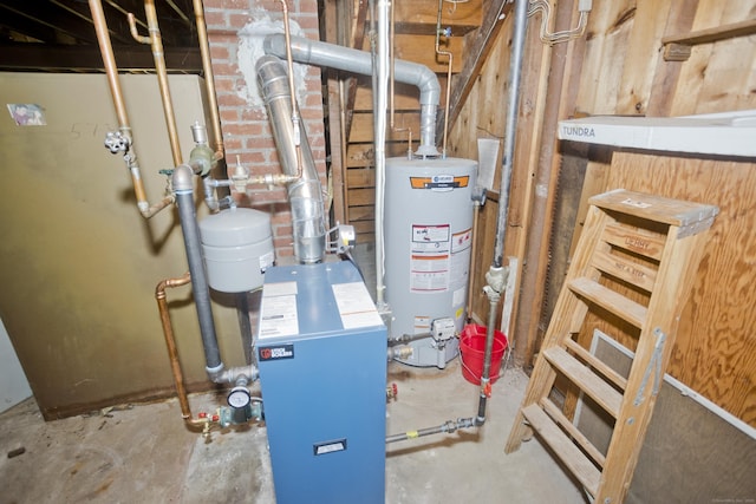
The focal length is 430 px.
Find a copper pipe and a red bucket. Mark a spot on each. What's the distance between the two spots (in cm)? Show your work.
Copper pipe: pixel (175, 349), depth ≈ 175.7 cm
Red bucket: pixel (478, 353), depth ≈ 229.9 cm
Gap across the image ≈ 137.7 cm
Depth gap = 229.9 - 175.7 = 54.2 cm
Total distance = √(gap across the image² + depth gap²) = √(137.7² + 54.2²) = 148.0 cm
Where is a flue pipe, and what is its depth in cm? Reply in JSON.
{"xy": [294, 162], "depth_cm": 168.3}
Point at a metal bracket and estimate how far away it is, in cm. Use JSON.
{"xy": [652, 368], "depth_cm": 139.1}
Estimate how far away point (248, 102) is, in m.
1.92
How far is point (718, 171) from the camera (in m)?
1.30
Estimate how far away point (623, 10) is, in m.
1.61
